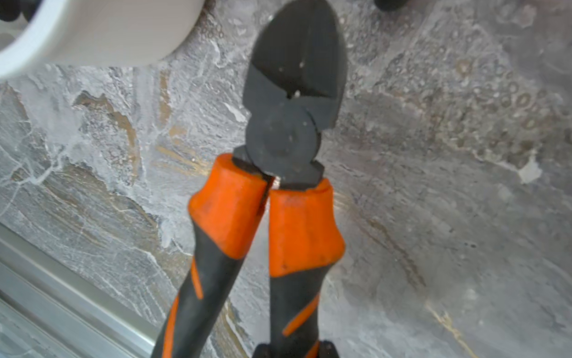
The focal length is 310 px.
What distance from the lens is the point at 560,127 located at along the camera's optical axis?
0.094m

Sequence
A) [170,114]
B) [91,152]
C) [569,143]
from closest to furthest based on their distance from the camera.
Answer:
[569,143], [170,114], [91,152]

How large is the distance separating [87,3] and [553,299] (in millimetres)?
168

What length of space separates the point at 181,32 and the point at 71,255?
149mm

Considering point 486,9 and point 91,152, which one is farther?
point 91,152

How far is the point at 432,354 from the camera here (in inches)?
4.75

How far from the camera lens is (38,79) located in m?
0.177

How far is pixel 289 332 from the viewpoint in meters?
0.076

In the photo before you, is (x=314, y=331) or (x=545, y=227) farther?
(x=545, y=227)

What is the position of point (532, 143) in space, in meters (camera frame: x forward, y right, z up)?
(0.098, 0.081, 0.011)

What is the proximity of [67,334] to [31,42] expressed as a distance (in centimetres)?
19.9

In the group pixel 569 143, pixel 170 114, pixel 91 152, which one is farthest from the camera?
pixel 91 152

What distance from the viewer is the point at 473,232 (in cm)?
10.8

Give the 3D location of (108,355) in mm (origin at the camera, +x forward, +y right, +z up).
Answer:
(197, -112, -104)

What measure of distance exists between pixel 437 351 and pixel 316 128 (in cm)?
10.4

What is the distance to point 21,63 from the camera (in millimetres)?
83

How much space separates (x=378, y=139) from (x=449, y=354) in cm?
8.4

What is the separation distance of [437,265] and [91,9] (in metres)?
0.136

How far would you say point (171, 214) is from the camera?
159mm

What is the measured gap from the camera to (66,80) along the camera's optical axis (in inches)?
6.67

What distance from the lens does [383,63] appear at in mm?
110

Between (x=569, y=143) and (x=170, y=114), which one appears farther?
(x=170, y=114)

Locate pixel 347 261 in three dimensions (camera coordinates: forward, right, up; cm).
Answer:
(12.8, 2.6, -3.3)
